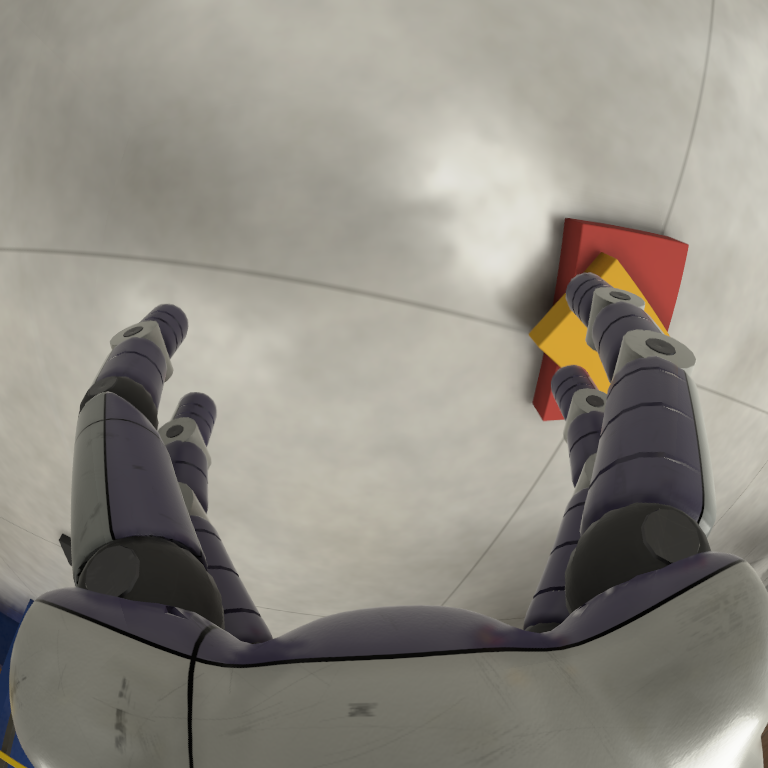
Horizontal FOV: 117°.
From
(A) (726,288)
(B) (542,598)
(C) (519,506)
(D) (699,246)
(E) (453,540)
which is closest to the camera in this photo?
(B) (542,598)

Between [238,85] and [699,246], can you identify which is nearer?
[238,85]

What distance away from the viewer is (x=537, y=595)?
0.10 metres

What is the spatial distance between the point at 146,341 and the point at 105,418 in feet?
0.22

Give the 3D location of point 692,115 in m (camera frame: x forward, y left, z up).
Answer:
(0.256, -0.371, 0.323)

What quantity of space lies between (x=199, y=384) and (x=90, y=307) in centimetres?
18.3

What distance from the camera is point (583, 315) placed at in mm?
164

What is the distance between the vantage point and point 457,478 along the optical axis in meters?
0.54

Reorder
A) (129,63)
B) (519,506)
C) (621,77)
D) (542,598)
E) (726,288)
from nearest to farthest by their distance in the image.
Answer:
(542,598)
(129,63)
(621,77)
(726,288)
(519,506)

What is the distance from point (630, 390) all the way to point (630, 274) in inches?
13.33

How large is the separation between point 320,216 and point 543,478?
1.624 feet

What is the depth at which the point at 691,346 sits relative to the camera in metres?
0.43

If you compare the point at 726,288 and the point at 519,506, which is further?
the point at 519,506

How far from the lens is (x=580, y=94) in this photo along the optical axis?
265 mm

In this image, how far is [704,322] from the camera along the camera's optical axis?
40.7 cm

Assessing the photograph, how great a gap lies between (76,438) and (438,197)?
1.141 feet

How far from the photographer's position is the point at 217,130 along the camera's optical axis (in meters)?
0.28

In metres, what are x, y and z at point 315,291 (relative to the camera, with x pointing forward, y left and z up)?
(0.379, 0.072, 0.097)

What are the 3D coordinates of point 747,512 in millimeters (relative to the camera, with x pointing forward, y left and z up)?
(763, -1194, -422)

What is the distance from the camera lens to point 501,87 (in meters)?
0.27

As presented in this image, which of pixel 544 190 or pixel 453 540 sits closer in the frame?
pixel 544 190

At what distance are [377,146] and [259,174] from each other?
0.381 ft

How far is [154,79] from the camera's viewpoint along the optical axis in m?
0.24
